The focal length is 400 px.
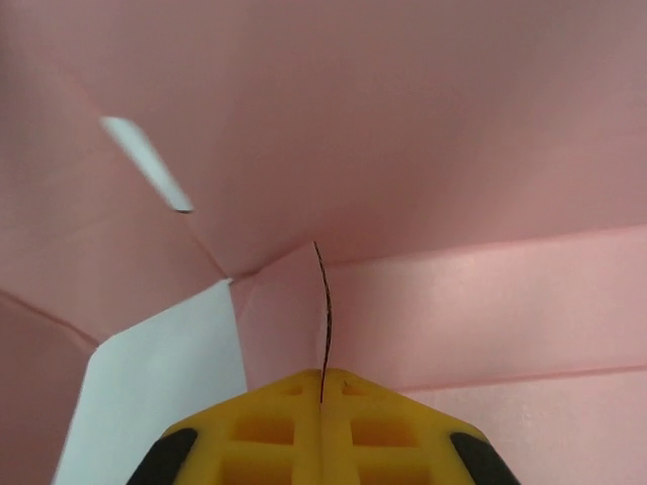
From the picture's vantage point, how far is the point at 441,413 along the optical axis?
7.0 centimetres

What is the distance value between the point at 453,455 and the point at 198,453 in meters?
0.04

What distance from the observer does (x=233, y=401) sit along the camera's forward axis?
0.243ft

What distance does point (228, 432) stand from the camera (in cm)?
6.5

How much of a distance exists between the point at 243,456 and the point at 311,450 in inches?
0.40

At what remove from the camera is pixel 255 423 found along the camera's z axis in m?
0.07

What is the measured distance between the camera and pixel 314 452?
5.9cm

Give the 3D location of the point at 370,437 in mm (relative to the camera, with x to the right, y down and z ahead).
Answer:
(9, 36, 72)

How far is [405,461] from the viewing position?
58 millimetres

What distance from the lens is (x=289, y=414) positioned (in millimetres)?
71

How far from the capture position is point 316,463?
0.06 metres

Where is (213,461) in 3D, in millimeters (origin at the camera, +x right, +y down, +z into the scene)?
(-16, 32, 57)

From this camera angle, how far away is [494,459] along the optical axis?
0.06 meters

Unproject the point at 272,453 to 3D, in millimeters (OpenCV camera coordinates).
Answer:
(-7, 31, 59)
